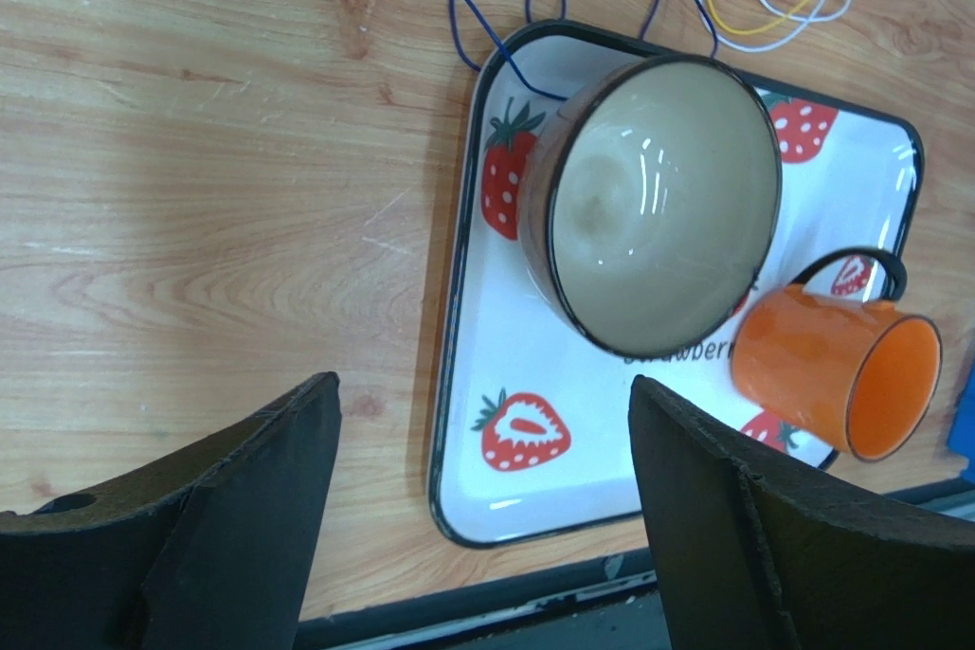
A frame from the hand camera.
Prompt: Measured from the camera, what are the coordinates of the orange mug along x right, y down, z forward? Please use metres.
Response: (0.194, 0.024, 0.343)

